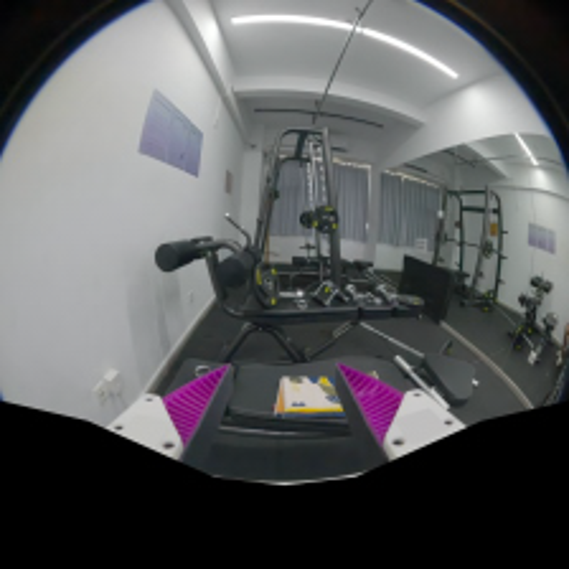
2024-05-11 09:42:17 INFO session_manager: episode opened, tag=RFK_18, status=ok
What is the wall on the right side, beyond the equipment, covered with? A large mirror
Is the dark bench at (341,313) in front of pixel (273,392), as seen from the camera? No
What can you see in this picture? A small gym room with white walls, a weight machine, padded benches, dumbbells and a mirror, seen past two purple-ridged gripper fingers.
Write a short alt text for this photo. Wide-angle view of a home-style gym from a robot gripper.
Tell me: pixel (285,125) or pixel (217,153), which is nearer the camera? pixel (217,153)
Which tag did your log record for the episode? The log recorded the tag RFK_18.
